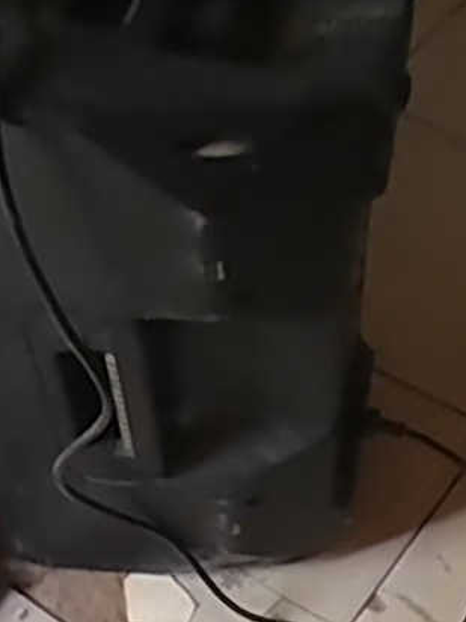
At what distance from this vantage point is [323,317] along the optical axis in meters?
0.69

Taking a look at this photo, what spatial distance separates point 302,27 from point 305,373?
0.23m

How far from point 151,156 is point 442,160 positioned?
72.0 centimetres

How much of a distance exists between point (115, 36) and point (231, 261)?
139mm

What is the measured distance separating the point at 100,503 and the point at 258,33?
0.36 metres

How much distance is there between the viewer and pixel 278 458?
755 mm

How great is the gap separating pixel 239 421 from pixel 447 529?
27.3cm

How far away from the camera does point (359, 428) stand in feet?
2.88

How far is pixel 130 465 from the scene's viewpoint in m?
0.75

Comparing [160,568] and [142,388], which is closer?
[142,388]

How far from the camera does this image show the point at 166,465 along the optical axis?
2.472ft

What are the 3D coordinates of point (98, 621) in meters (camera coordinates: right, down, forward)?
(-0.118, 0.271, 0.859)

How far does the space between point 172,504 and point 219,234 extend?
0.29m

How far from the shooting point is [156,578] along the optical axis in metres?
0.87

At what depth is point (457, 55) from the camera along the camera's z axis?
1382mm

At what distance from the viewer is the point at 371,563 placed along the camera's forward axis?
882mm

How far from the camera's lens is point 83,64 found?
55.3 centimetres

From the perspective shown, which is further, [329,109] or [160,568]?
[160,568]

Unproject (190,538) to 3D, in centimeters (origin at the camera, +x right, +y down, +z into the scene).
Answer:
(-3.5, 18.7, 81.5)

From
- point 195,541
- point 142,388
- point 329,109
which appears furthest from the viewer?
point 195,541

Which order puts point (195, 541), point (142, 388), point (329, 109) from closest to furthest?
point (329, 109), point (142, 388), point (195, 541)

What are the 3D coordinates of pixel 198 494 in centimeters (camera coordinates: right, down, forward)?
(-2.7, 14.1, 76.2)

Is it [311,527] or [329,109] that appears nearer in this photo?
[329,109]
